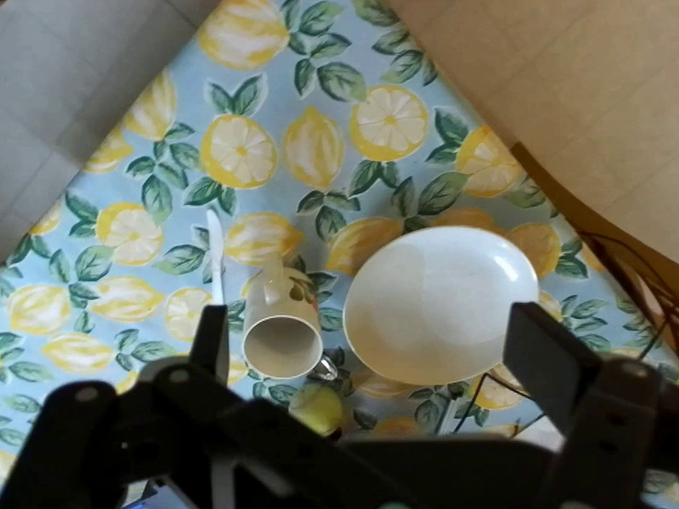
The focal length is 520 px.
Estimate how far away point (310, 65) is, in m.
0.483
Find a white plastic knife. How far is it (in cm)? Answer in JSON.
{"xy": [214, 228], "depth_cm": 56.4}
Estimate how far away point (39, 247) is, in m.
0.578
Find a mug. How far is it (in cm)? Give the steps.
Location: (283, 343)
Endpoints: (287, 267), (289, 378)
Apparent size = √((289 − 287)² + (378 − 267)²) = 111 px
Real size ≈ 11.8 cm
Distance from the camera = focal length × real size / apparent size = 520 × 11.8 / 111 = 55.3 cm
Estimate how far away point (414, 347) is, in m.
0.626
